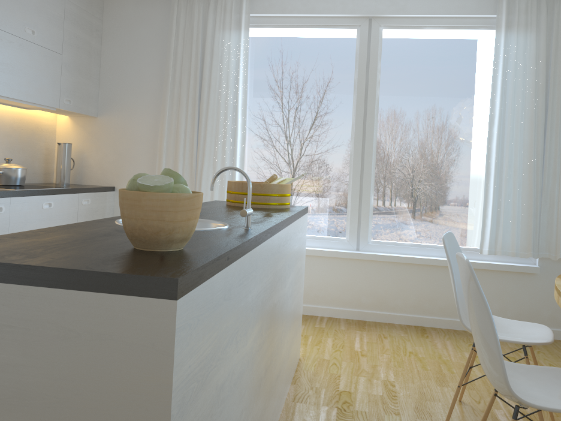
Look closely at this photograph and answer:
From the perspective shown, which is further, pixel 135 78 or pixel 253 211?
pixel 135 78

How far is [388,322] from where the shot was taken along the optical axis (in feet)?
14.2

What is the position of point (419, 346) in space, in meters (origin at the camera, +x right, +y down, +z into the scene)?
(0.96, 0.94, 3.77)

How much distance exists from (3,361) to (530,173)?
3849 mm

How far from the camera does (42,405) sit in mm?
1029

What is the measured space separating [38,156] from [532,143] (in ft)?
13.0

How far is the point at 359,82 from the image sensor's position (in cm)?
430

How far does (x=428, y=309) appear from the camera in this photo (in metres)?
4.28

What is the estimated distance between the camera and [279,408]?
2531 millimetres

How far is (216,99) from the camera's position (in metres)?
4.35

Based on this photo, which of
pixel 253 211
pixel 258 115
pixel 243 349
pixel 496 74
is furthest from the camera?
pixel 258 115

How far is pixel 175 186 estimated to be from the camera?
4.20 feet

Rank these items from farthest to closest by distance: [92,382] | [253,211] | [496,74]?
1. [496,74]
2. [253,211]
3. [92,382]

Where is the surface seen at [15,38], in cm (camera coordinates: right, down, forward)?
(-177, -115, 343)

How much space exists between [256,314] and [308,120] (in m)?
2.86

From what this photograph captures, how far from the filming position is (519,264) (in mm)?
4153

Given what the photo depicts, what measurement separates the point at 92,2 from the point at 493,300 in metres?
4.06

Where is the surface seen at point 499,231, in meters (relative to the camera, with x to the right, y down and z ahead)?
(1.66, 0.15, 4.09)

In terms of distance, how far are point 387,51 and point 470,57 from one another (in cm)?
65

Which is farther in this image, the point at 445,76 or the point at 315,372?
the point at 445,76

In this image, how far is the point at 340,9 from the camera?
4.23m

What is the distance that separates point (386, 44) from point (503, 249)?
72.8 inches

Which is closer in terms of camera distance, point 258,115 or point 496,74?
point 496,74
